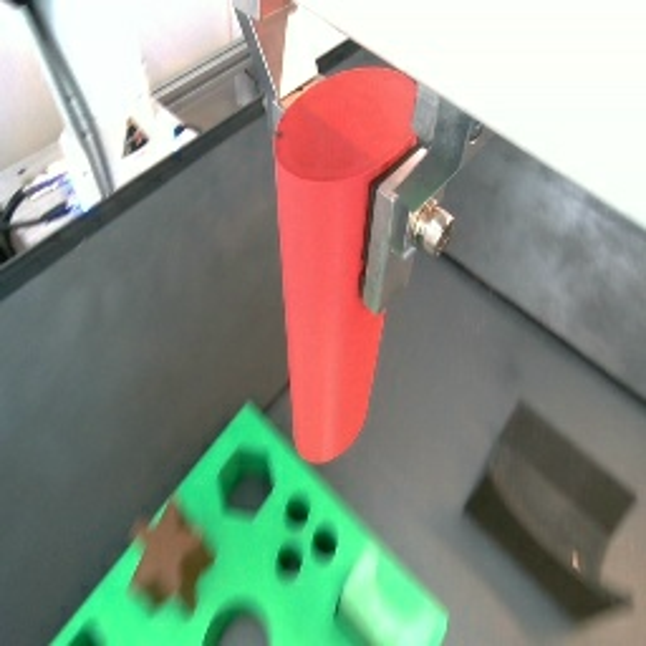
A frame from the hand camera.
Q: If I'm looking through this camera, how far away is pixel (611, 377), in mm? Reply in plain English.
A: 467 millimetres, roughly.
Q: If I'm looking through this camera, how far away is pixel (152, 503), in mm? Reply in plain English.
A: 379 millimetres, roughly.
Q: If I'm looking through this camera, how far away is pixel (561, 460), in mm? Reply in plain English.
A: 399 millimetres, roughly.
